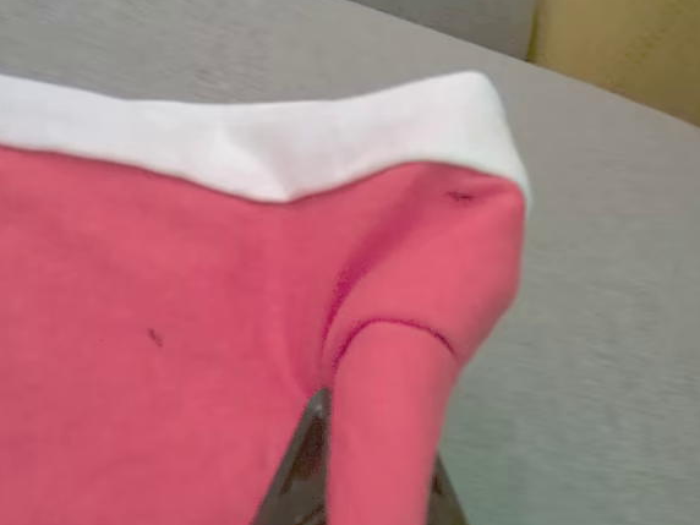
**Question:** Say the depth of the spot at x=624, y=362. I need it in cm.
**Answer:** About 19.6 cm.

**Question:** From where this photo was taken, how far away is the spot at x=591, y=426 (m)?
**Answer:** About 0.176 m.

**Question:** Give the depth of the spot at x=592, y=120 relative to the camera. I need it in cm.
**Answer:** About 28.7 cm.

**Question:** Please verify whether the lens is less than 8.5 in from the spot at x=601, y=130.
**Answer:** Nope.

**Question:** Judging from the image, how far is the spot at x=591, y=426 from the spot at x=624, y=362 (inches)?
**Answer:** About 1.2 in.

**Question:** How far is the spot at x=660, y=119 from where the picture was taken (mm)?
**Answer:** About 313 mm.

